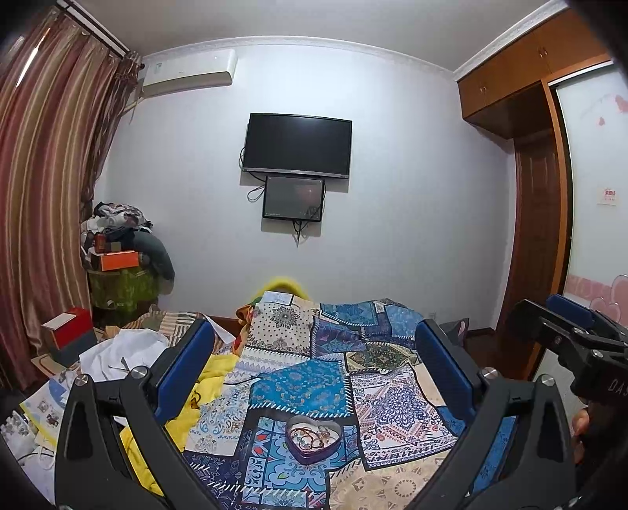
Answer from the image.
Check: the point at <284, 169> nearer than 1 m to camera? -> no
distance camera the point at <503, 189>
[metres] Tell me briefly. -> Somewhere near 1.77 m.
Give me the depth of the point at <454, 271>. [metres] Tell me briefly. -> 1.83 m or so.
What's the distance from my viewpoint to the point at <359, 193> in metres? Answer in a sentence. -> The point at <359, 193> sits about 1.68 m away.
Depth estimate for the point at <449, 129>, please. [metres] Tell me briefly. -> 1.66 m, roughly.
